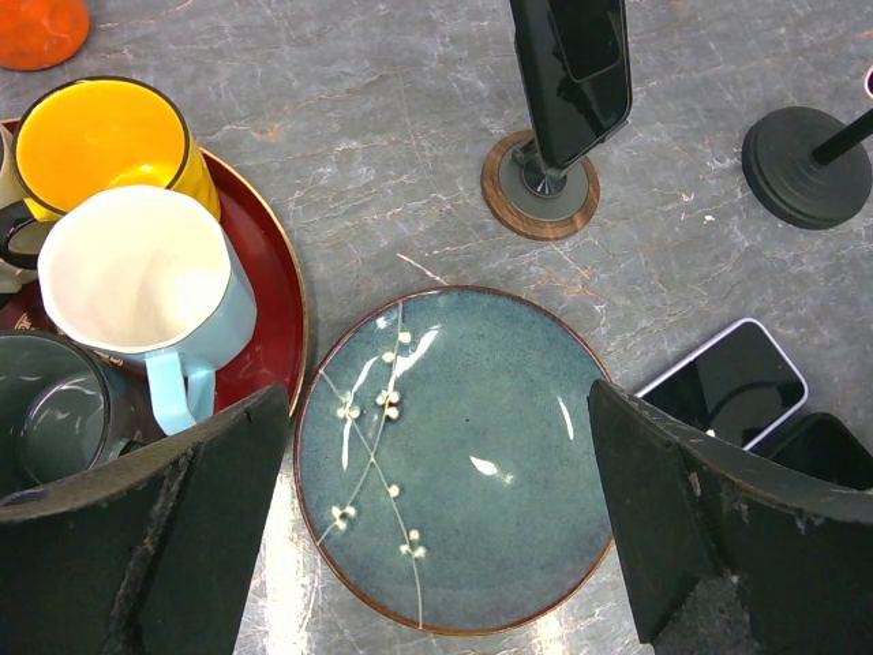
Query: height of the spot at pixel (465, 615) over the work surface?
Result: ~0.9 in
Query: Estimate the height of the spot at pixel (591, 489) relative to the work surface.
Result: ~0.7 in
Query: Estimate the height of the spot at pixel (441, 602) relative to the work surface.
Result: ~0.8 in
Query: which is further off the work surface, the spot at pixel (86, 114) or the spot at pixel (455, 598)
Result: the spot at pixel (86, 114)
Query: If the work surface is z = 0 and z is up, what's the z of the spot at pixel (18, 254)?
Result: ~2.6 in
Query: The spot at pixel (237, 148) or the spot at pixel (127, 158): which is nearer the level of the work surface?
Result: the spot at pixel (237, 148)
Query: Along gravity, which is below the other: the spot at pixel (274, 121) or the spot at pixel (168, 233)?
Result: the spot at pixel (274, 121)
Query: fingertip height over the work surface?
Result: ~8.4 in
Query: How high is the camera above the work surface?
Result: ~14.2 in
